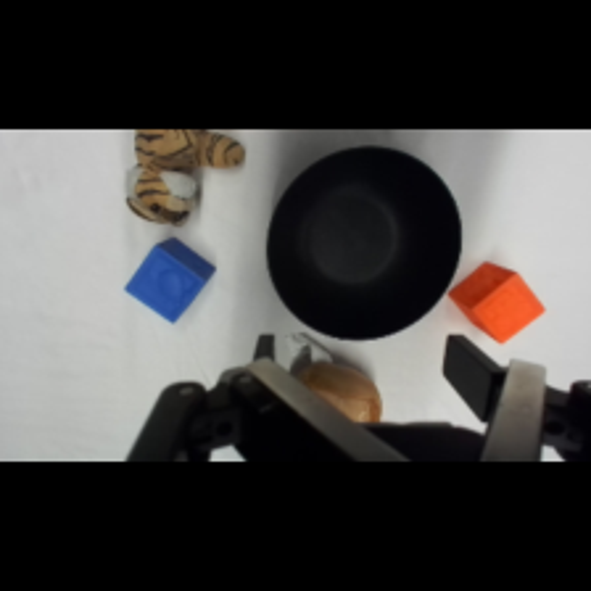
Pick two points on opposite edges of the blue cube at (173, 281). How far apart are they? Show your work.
Physical span ≈ 5.3 cm
Endpoints: (146, 261), (195, 297)
Span in pixels = sqrt((195 - 146)^2 + (297 - 261)^2) = 61 px
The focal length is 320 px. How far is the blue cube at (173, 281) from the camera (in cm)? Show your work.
Depth = focal length * physical span / span in pixels = 320 * 5.3 / 61 = 27.8 cm
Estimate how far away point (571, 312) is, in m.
0.377
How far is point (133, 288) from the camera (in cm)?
29.1
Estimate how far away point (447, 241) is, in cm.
29.7
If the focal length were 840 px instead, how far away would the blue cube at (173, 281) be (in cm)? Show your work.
Depth = focal length * physical span / span in pixels = 840 * 5.3 / 61 = 73.0 cm
